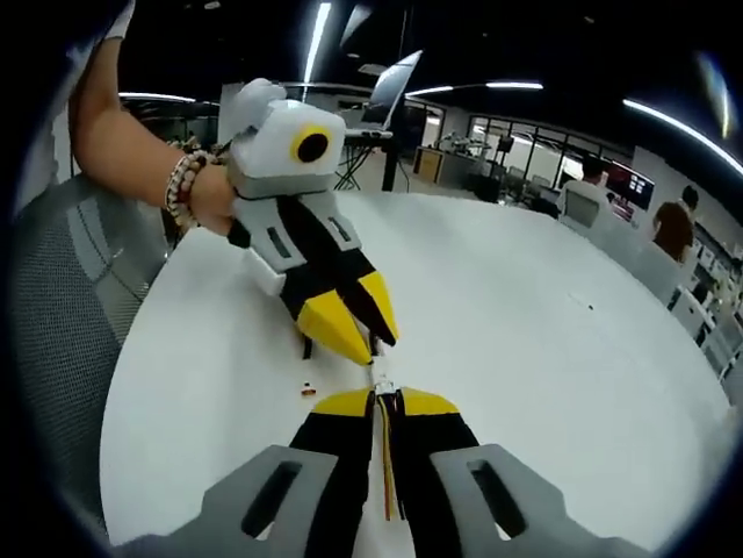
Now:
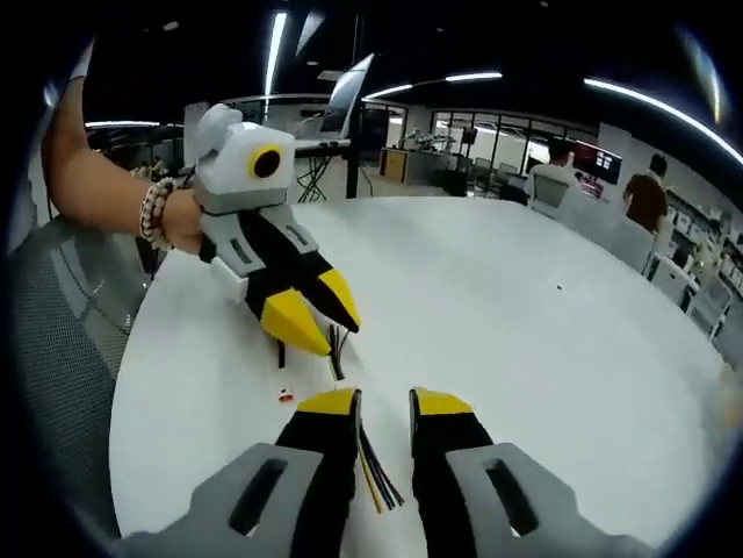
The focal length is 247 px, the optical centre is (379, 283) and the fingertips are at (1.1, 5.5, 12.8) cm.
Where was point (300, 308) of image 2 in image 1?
[341, 313]
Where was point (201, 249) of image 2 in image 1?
[230, 231]
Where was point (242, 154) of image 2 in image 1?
[284, 133]
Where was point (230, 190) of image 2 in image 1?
[268, 173]
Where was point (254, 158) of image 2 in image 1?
[299, 140]
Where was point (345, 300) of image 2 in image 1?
[384, 310]
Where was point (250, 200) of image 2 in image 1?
[290, 185]
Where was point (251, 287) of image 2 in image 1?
[288, 284]
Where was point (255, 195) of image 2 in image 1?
[297, 181]
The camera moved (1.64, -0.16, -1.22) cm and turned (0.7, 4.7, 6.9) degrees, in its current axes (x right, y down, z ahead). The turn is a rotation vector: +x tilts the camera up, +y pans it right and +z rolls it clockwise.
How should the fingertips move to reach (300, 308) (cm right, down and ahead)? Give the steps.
In image 1: (341, 313)
Lens distortion: too large to triangulate
Depth by eye ≈ 15.1 cm
Right of the camera ≈ -5.0 cm
Down from the camera ≈ 1.6 cm
From the fingertips = (right, down, depth) − fingertips = (-5.0, 1.6, 15.1) − (1.1, 5.5, 12.8) = (-6.1, -3.9, 2.3) cm
If I closed now, would that point be between the fingertips? no
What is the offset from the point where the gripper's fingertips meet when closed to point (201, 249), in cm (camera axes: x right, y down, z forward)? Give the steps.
In image 1: (230, 231)
Lens distortion: too large to triangulate
Depth by eye ≈ 15.6 cm
Right of the camera ≈ -14.0 cm
Down from the camera ≈ -2.7 cm
From the fingertips = (right, down, depth) − fingertips = (-14.0, -2.7, 15.6) − (1.1, 5.5, 12.8) = (-15.1, -8.2, 2.8) cm
If I closed now, would that point be between the fingertips? no
